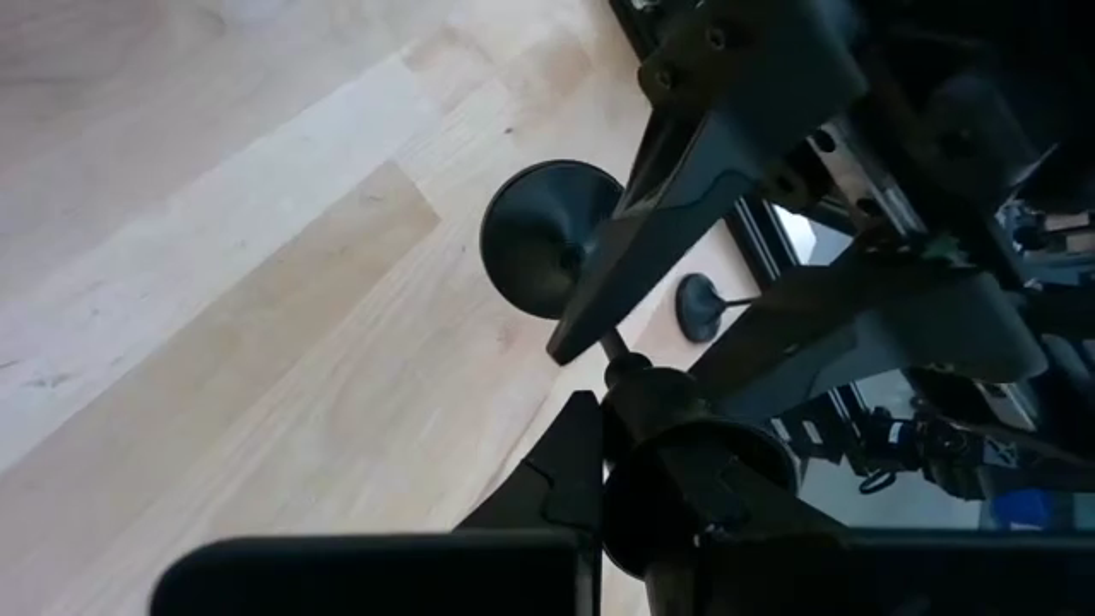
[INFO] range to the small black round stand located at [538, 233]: 15.6 centimetres.
